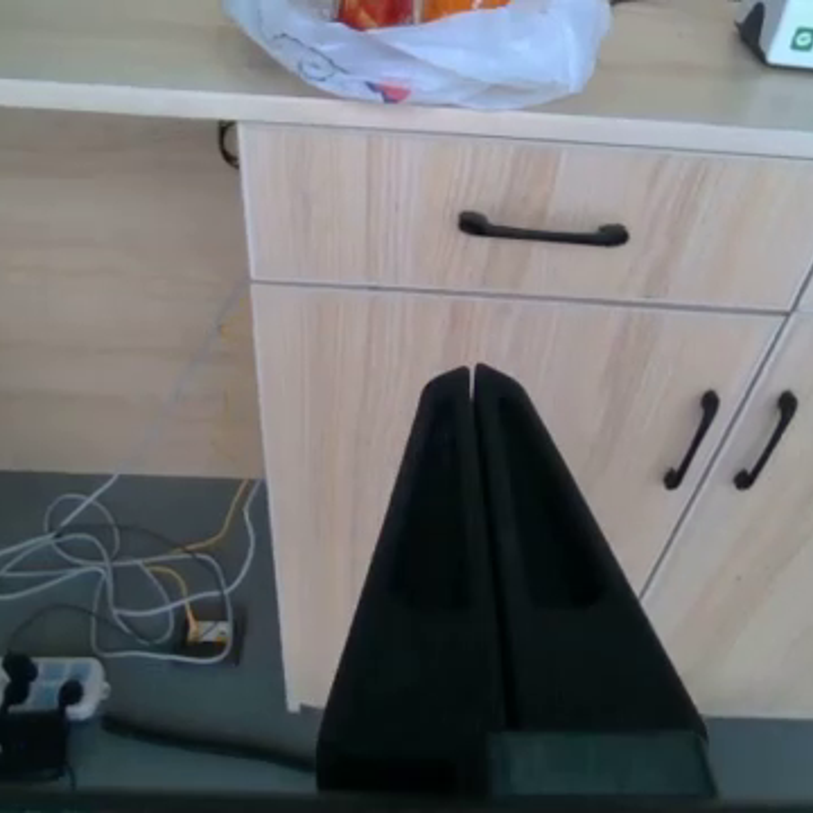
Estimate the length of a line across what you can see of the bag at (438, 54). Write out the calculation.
Real size: about 20.3 cm
Edges: (272, 54), (595, 54)
Size in the image = 595 - 272 = 323 px
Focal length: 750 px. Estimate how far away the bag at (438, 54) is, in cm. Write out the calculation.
Distance = focal length * real size / size in the image = 750 * 20.3 / 323 = 47.1 cm
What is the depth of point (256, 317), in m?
0.61
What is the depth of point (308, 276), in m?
0.58
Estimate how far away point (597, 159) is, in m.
0.53
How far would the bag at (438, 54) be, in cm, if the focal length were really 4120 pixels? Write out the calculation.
Distance = focal length * real size / size in the image = 4120 * 20.3 / 323 = 258.9 cm
